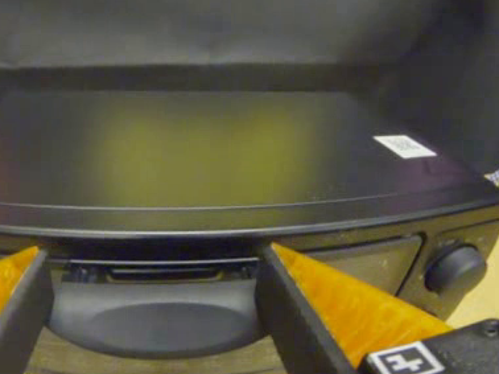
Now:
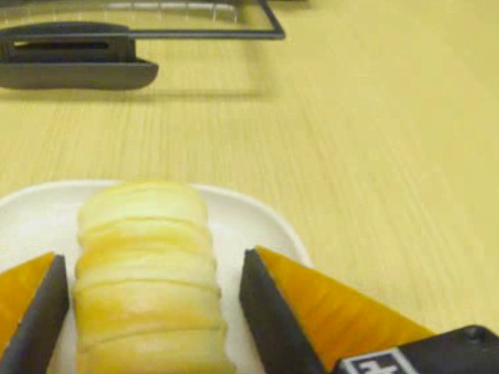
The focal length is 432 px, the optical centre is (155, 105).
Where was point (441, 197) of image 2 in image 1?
out of view
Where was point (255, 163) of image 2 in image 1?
out of view
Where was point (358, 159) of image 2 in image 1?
out of view
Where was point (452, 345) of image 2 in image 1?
on the gripper
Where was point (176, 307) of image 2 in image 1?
out of view
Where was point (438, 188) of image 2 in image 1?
out of view
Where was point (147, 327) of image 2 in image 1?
out of view
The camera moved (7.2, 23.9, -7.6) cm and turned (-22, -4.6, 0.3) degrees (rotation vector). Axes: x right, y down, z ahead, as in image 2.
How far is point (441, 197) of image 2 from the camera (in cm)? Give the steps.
In image 1: out of view, so can't triangulate
Depth: about 17.5 cm
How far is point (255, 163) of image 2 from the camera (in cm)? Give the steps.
In image 1: out of view, so can't triangulate
Depth: about 20.7 cm
